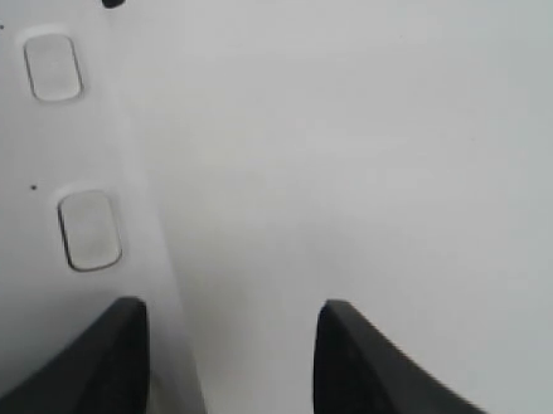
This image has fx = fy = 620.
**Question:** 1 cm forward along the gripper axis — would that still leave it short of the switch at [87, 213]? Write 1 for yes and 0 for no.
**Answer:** 1

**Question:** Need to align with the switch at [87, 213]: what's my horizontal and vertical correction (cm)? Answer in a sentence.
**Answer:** In the wrist camera view, aligning the jaws with the switch at [87, 213] takes a move of 3.2 cm left and 2.2 cm up.

